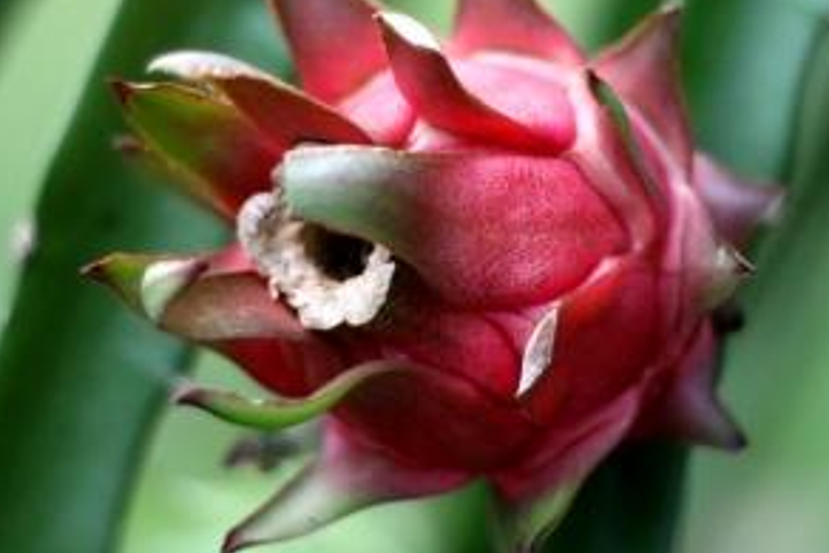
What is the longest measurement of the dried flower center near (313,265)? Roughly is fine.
Around 3 centimeters.
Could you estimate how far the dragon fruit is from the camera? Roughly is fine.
Around 53 centimeters.
